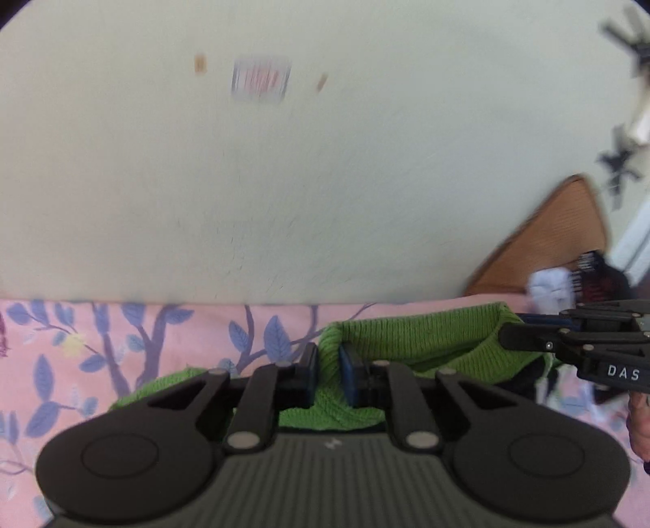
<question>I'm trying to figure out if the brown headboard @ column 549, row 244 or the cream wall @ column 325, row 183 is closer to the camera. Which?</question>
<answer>the cream wall</answer>
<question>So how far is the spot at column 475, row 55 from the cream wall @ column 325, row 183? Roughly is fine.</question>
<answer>approximately 15 centimeters</answer>
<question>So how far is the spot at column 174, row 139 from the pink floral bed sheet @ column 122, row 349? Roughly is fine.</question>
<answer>approximately 19 centimeters</answer>
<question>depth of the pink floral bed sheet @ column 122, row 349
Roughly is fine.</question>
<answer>approximately 22 centimeters</answer>
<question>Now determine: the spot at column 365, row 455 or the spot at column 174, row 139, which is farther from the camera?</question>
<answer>the spot at column 174, row 139</answer>
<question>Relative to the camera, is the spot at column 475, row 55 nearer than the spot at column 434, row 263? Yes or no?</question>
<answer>yes</answer>
